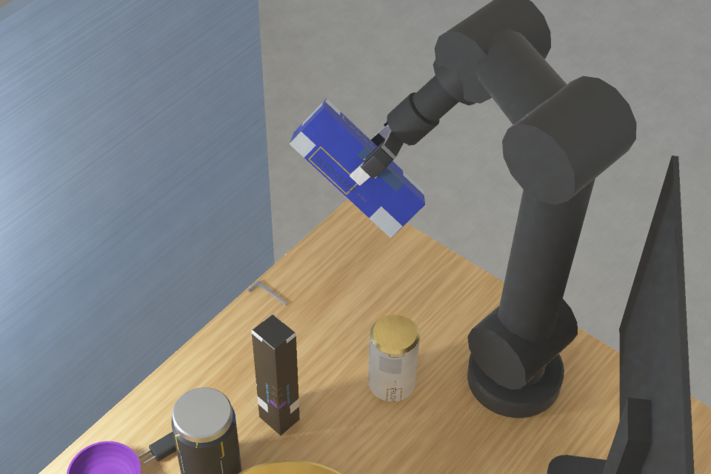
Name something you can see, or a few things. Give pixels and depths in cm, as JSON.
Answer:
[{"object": "box", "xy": [344, 155], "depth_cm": 161.5}]

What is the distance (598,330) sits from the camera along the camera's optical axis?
2553 mm

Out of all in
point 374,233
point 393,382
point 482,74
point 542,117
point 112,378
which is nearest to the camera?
point 542,117

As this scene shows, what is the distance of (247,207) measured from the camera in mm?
2077

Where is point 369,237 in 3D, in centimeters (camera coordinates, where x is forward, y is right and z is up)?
(184.7, 2.1, -0.1)

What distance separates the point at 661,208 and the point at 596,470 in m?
0.382

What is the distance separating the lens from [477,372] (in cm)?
164.3

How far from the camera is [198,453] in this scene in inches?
57.47

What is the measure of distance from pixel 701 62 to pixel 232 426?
2.081m

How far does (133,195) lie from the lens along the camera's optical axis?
70.37 inches

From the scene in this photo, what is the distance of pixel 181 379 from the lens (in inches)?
65.83

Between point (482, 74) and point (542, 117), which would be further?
point (482, 74)

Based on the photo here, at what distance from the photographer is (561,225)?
4.479 feet

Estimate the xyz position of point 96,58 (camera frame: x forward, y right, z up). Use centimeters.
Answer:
(156.7, -34.0, 23.4)

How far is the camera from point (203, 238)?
201.1 cm

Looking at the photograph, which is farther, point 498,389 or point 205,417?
point 498,389

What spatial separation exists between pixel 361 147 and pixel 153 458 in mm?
498

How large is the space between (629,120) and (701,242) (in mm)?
1514
